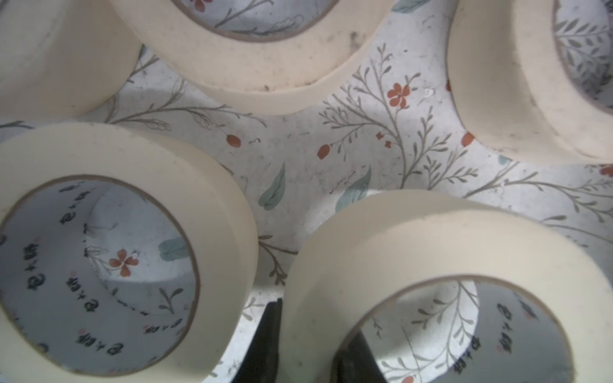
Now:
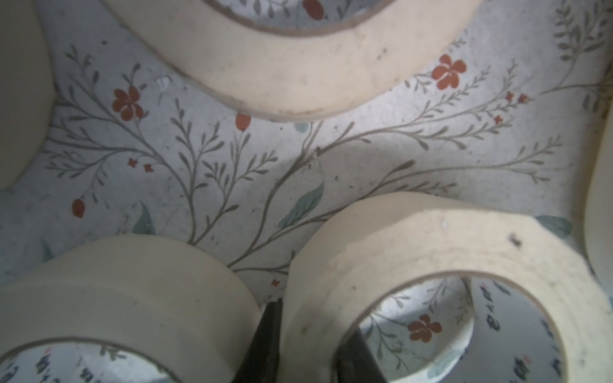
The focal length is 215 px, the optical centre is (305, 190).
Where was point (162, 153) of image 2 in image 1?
[403, 138]
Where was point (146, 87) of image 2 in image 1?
[416, 90]
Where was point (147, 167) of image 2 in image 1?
[387, 143]
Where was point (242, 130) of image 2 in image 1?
[463, 146]
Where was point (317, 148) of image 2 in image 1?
[506, 180]
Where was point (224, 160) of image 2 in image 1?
[442, 161]
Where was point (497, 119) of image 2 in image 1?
out of view
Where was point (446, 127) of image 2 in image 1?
[595, 202]
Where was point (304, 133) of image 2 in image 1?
[502, 165]
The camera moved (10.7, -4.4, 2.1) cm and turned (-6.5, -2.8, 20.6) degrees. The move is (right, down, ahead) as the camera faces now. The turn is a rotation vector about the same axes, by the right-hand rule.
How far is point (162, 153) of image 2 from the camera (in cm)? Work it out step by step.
Same point in image 1: (403, 138)
Lens distortion: small
With the camera's turn undone = (403, 138) rotated by (6.5, 2.8, -20.6) degrees = (389, 75)
Disparity in x = 389 - 162 = 227 px
Pixels from centre = 389 - 305 = 84 px
Depth = (focal length * move right - pixels from centre * move ahead) / disparity = (215 * 10.7 - 84 * 2.1) / 227 = (2300.5 - 176.4) / 227 = 2124.1 / 227 = 9.4 cm
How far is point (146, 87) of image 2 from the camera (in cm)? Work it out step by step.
Same point in image 1: (416, 90)
Lens distortion: small, but non-square pixels can throw off triangulation
Estimated depth ≈ 8.7 cm
